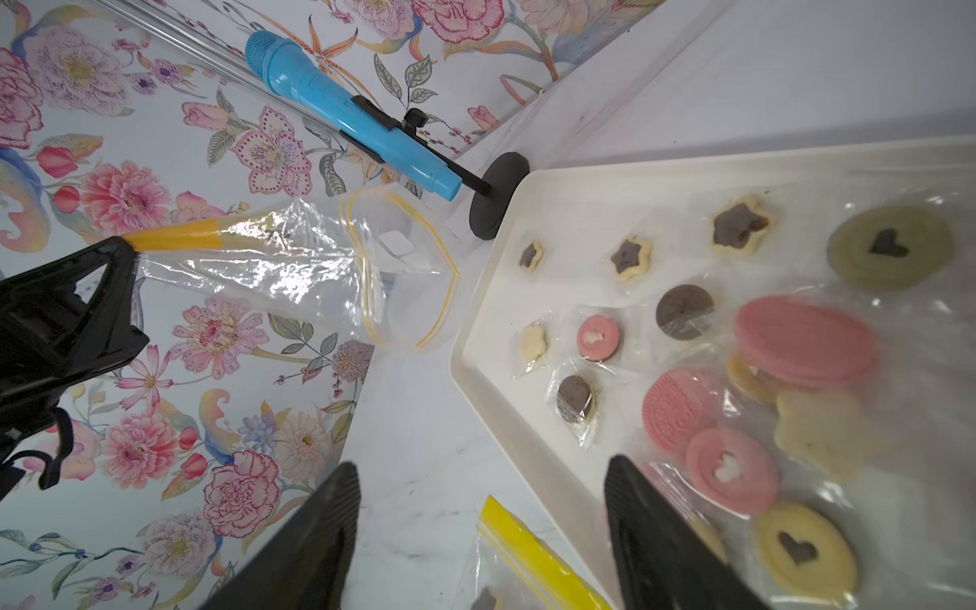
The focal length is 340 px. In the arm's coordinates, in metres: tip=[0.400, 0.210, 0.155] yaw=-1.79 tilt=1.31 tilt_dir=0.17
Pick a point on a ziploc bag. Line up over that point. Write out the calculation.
Ziploc bag: at (513, 575)
Where the gripper would land: (705, 520)
Error right in the picture ≈ -0.155 m
Error up in the picture ≈ -0.020 m
Picture right, in the arm's axes = (cos(yaw), sin(yaw)) = (cos(-1.79), sin(-1.79)) = (-0.217, -0.976)
Picture up, in the arm's axes = (-sin(yaw), cos(yaw)) = (0.976, -0.217)
Move = error right × picture right + error up × picture up = -0.155 × (-0.217, -0.976) + (-0.020) × (0.976, -0.217) = (0.014, 0.156) m
Target = tip + move = (0.400, 0.210) + (0.014, 0.156) = (0.414, 0.366) m
Length of the move = √(0.014² + 0.156²) = 0.157 m
Lined up to begin with (within 0.02 m)? 0.157 ≥ 0.02, so no
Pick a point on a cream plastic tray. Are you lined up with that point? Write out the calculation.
Cream plastic tray: at (577, 206)
Where the gripper would land: (705, 520)
Error right in the picture ≈ -0.028 m
Error up in the picture ≈ 0.225 m
Picture right, in the arm's axes = (cos(yaw), sin(yaw)) = (cos(-1.79), sin(-1.79)) = (-0.217, -0.976)
Picture up, in the arm's axes = (-sin(yaw), cos(yaw)) = (0.976, -0.217)
Move = error right × picture right + error up × picture up = -0.028 × (-0.217, -0.976) + 0.225 × (0.976, -0.217) = (0.226, -0.021) m
Target = tip + move = (0.400, 0.210) + (0.226, -0.021) = (0.626, 0.189) m
Length of the move = √(0.226² + (-0.021)²) = 0.227 m
Lined up (within 0.02 m)? 0.227 ≥ 0.02, so no
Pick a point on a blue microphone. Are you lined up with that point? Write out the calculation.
Blue microphone: at (279, 62)
Where the gripper would land: (705, 520)
Error right in the picture ≈ -0.133 m
Error up in the picture ≈ 0.333 m
Picture right, in the arm's axes = (cos(yaw), sin(yaw)) = (cos(-1.79), sin(-1.79)) = (-0.217, -0.976)
Picture up, in the arm's axes = (-sin(yaw), cos(yaw)) = (0.976, -0.217)
Move = error right × picture right + error up × picture up = -0.133 × (-0.217, -0.976) + 0.333 × (0.976, -0.217) = (0.354, 0.058) m
Target = tip + move = (0.400, 0.210) + (0.354, 0.058) = (0.754, 0.268) m
Length of the move = √(0.354² + 0.058²) = 0.359 m
Lined up (within 0.02 m)? 0.359 ≥ 0.02, so no
